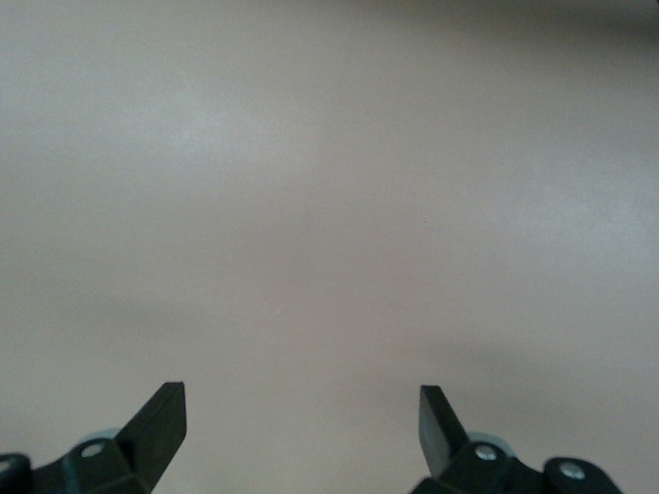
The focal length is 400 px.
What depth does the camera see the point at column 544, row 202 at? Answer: 53.3 centimetres
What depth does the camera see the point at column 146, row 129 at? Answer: 55.5 centimetres
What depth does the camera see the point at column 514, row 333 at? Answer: 54.8 centimetres
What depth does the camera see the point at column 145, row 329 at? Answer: 57.8 centimetres
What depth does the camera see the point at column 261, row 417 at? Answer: 57.9 centimetres
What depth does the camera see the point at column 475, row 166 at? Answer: 53.4 centimetres
